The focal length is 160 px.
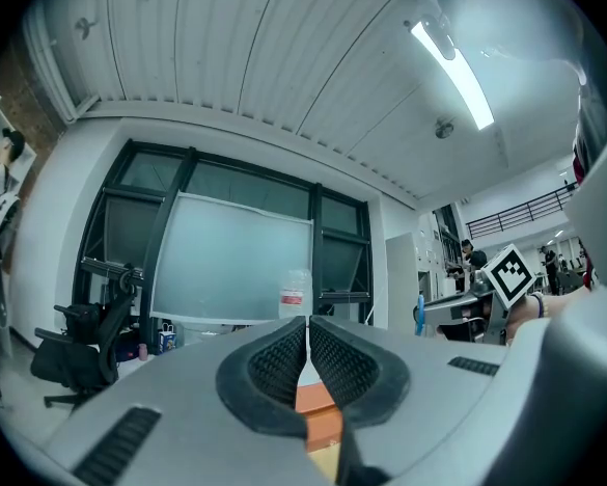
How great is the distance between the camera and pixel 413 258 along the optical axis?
1597 mm

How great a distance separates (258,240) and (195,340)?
4.117 ft

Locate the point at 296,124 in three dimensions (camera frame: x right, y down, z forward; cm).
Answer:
(-8.0, -133.2, 150.9)

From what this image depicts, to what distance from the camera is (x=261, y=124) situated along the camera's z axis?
1.479m

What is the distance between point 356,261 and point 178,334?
239.2cm

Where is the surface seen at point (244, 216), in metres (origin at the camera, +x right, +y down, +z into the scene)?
(-0.645, -0.290, 1.638)

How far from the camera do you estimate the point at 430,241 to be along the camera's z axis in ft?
6.172

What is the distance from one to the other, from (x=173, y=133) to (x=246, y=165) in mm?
911

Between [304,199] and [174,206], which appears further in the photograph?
[304,199]

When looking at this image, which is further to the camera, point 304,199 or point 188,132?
point 304,199

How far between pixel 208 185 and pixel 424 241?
2.801 m

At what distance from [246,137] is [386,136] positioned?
1607mm

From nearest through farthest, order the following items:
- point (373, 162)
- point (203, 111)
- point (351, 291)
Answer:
point (203, 111) → point (373, 162) → point (351, 291)

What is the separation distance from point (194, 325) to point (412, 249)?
2.508 m

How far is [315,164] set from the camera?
1786 millimetres

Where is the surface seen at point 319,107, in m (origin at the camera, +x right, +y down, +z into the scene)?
(0.159, -1.380, 1.300)

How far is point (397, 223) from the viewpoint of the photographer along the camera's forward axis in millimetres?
2295

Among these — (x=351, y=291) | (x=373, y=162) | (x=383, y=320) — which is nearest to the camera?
(x=383, y=320)

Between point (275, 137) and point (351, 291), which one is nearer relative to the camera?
point (275, 137)

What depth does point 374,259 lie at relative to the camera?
2133 mm

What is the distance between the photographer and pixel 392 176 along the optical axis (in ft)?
7.117

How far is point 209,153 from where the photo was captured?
1.532 m

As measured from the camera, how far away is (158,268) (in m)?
1.138
